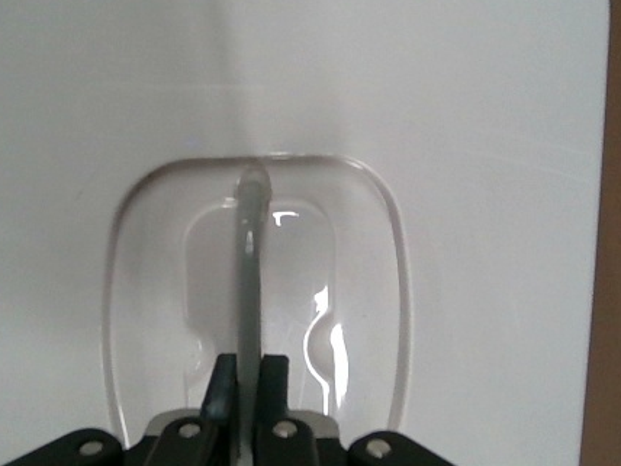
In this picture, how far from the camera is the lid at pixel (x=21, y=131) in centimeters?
Approx. 16.7 centimeters.
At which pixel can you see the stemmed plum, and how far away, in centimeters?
Stemmed plum not visible.
